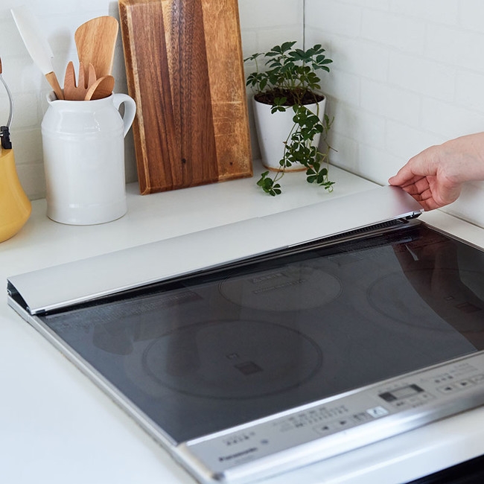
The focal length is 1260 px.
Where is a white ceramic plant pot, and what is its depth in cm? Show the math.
Location: (279, 132)
Opposite edges: (262, 163), (325, 97)
Size in pixels = sqrt((325 - 262)^2 + (163 - 97)^2) = 91 px
True size: about 15.0 cm
Depth = focal length * true size / size in pixels = 1260 * 15.0 / 91 = 207.7 cm
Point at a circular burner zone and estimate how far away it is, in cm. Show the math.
Location: (231, 360)
Opposite edges: (142, 361), (321, 358)
Size in pixels = sqrt((321 - 142)^2 + (361 - 358)^2) = 179 px
True size: about 21.0 cm
Depth = focal length * true size / size in pixels = 1260 * 21.0 / 179 = 147.8 cm
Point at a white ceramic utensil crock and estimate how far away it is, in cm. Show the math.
Location: (86, 158)
Opposite edges: (82, 223), (89, 101)
Size in pixels = sqrt((89 - 82)^2 + (223 - 101)^2) = 122 px
True size: about 17.9 cm
Depth = focal length * true size / size in pixels = 1260 * 17.9 / 122 = 184.9 cm
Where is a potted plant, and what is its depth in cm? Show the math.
Location: (290, 114)
Opposite edges: (280, 193), (286, 42)
Size in pixels = sqrt((286 - 280)^2 + (193 - 42)^2) = 151 px
True size: about 24.6 cm
Depth = focal length * true size / size in pixels = 1260 * 24.6 / 151 = 205.3 cm
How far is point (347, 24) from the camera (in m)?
2.015
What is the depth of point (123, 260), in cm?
167.5
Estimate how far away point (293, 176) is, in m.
2.070
